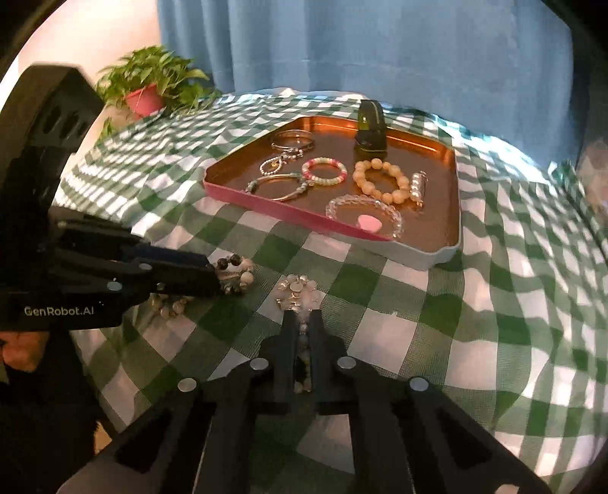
[INFO] depth at the potted plant at (146, 95): 45.9cm
[INFO] the spot at pixel (321, 189) camera depth: 21.6cm
[INFO] camera depth of the spot at pixel (367, 392): 6.3cm
[INFO] camera depth of the spot at pixel (313, 181): 22.0cm
[INFO] farther from lens, the spot at pixel (304, 65) or the spot at pixel (117, 203): the spot at pixel (304, 65)
